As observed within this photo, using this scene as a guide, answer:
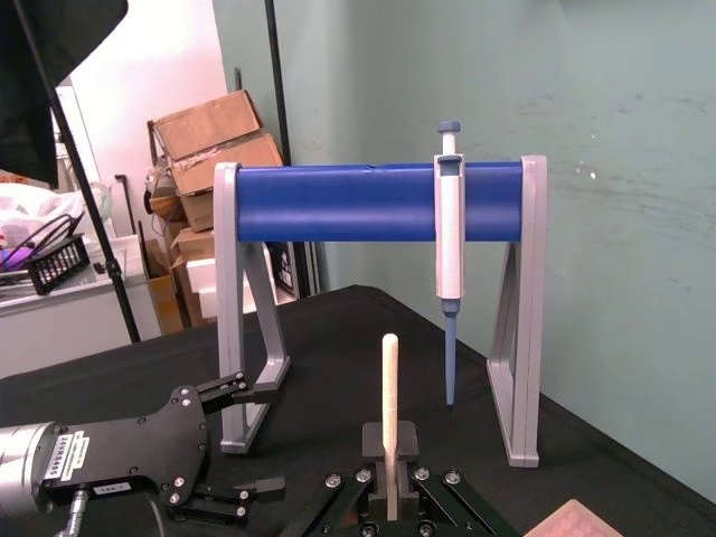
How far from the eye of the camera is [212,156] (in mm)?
1618

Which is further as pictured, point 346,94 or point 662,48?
point 346,94

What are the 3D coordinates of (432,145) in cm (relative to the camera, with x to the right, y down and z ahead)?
(15.9, -29.5, 100.0)

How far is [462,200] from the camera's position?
1.190 feet

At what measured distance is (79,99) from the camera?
2.10 meters

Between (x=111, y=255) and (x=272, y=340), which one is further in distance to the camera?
(x=111, y=255)

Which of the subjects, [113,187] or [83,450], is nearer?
[83,450]

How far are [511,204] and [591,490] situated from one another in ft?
0.86

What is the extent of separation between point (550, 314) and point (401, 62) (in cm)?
66.2

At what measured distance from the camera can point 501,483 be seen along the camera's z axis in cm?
39.6

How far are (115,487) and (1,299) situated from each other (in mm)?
984

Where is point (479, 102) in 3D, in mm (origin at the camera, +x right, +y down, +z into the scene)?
(225, -333, 843)

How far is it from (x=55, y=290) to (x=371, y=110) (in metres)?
0.91

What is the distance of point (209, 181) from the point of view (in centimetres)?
161.2

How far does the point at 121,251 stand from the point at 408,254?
0.84 m

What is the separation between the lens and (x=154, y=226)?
7.837 feet

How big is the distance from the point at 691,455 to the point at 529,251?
20.76 inches

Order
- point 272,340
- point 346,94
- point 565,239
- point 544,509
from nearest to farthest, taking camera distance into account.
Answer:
point 544,509
point 272,340
point 565,239
point 346,94

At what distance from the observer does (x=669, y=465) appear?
2.254 feet

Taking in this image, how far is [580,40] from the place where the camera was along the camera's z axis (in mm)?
645

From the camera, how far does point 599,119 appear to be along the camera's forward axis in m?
0.65

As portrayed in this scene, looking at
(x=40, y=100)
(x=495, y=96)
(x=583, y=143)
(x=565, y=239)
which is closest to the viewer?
(x=583, y=143)

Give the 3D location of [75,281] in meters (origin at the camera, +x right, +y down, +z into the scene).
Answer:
(-0.709, 0.014, 1.079)
